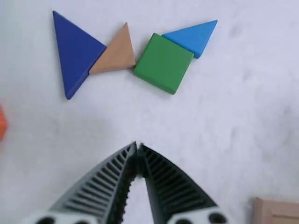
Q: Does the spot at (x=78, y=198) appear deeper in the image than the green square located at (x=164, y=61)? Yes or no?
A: no
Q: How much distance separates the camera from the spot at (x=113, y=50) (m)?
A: roughly 0.164 m
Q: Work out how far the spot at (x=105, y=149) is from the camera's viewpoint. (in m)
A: roughly 0.158 m
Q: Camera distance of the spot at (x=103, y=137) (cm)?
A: roughly 15.9 cm
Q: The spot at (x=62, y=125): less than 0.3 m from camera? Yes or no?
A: yes
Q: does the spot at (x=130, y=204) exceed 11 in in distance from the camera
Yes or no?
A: no
